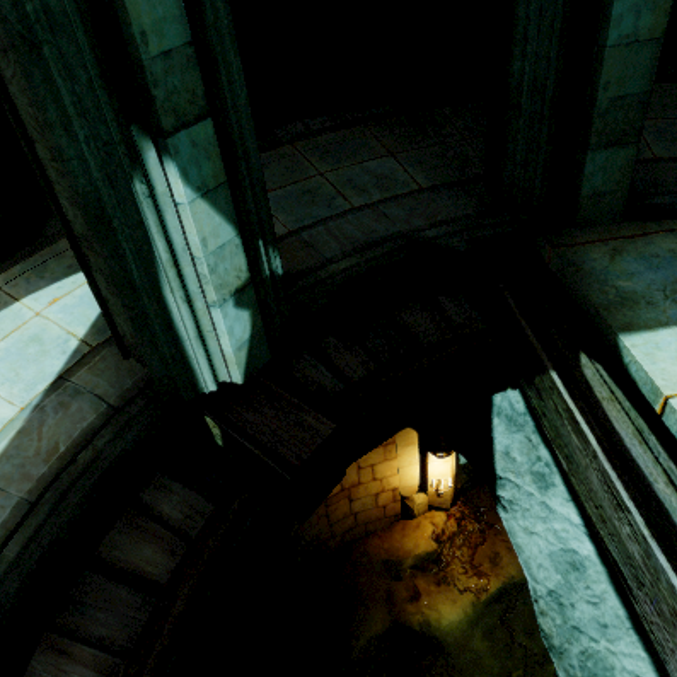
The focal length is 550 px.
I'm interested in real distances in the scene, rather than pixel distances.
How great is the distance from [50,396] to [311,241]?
2661 millimetres

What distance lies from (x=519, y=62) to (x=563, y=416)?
264cm

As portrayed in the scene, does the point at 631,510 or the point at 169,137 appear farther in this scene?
the point at 631,510

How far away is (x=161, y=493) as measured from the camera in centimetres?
397

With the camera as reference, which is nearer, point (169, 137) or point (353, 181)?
point (169, 137)

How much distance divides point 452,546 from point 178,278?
1145 centimetres

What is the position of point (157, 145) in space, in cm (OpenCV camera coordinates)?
(-98, -105, 273)

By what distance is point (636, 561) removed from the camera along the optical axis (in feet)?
11.4

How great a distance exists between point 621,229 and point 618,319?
1179mm

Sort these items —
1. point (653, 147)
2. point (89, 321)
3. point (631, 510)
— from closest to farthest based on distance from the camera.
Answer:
point (631, 510)
point (89, 321)
point (653, 147)

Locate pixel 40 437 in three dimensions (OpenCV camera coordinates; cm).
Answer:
(-214, 69, 372)

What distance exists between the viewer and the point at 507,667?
41.9ft

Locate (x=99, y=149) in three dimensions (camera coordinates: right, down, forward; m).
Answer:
(-1.25, -0.99, 2.59)

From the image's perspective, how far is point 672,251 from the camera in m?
4.66

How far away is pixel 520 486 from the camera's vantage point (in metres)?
5.40

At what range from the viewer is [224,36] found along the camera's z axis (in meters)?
2.93

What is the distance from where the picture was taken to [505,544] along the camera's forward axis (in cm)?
1336

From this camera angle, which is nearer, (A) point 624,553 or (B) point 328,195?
(A) point 624,553

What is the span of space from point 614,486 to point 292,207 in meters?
3.73

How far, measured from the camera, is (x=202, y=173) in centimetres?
295

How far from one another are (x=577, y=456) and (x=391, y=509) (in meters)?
9.30

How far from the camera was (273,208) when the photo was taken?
225 inches

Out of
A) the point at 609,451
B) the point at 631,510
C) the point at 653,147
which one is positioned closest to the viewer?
the point at 631,510
